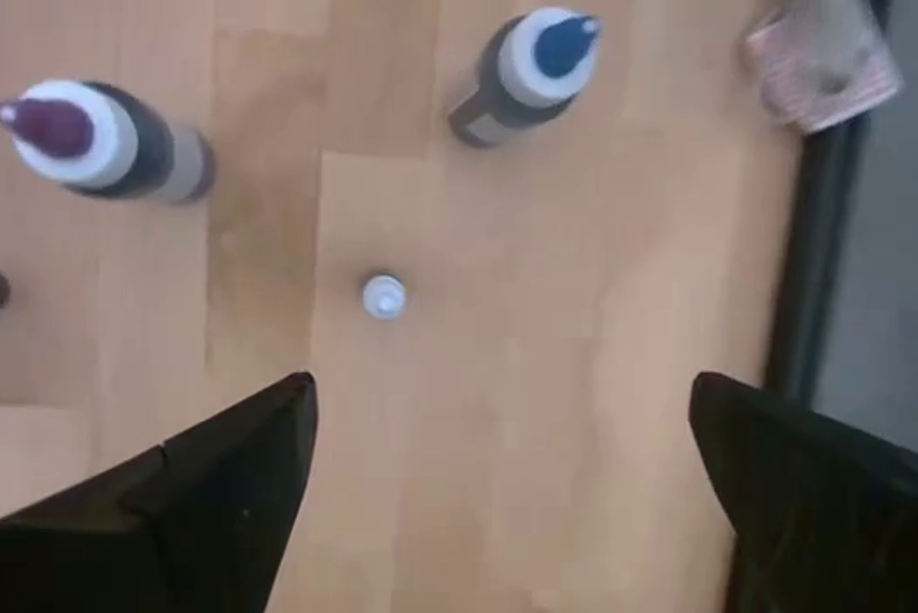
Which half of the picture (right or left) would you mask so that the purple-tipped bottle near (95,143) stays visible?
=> Right.
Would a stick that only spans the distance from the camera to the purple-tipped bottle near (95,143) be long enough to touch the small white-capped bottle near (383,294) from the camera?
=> No.
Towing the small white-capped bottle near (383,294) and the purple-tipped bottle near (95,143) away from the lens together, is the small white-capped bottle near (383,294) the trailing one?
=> No.
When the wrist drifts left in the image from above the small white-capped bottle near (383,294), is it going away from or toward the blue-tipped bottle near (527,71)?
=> Away from.
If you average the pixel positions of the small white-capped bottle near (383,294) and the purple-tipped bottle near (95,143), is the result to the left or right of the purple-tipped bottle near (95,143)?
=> Right.
